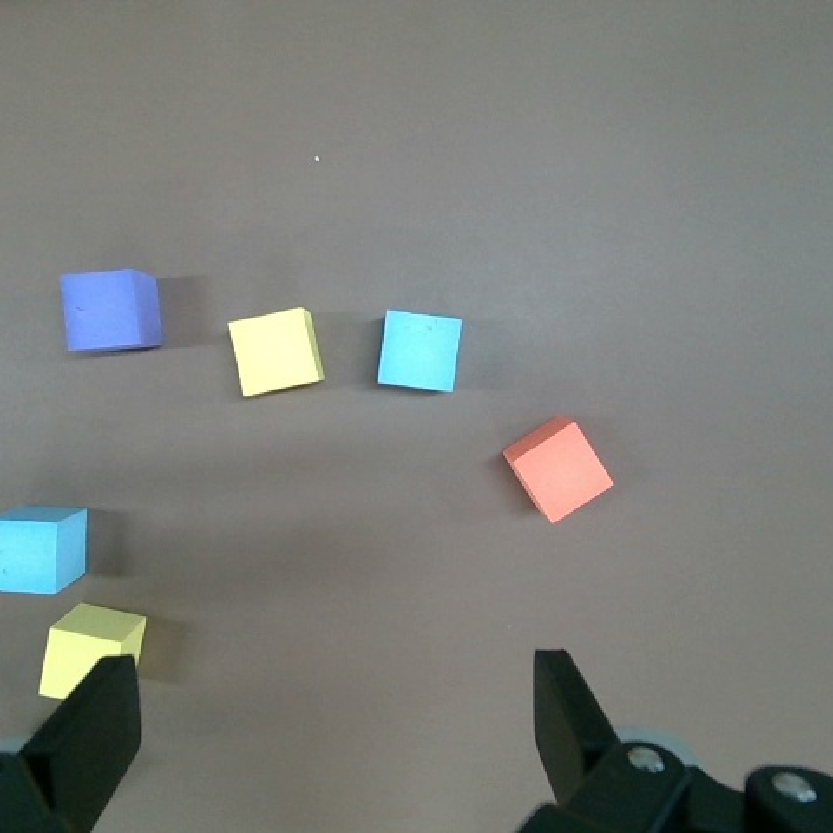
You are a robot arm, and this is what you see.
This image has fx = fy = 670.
How far should I advance the hand so its fingertips are level with the purple block at (111, 308) (m)? Just the number.
0.38
Say the depth of the yellow block at (275, 346). (in m) Just the number.
0.54
Which way is the yellow block at (275, 346) from the gripper, left or right?
left
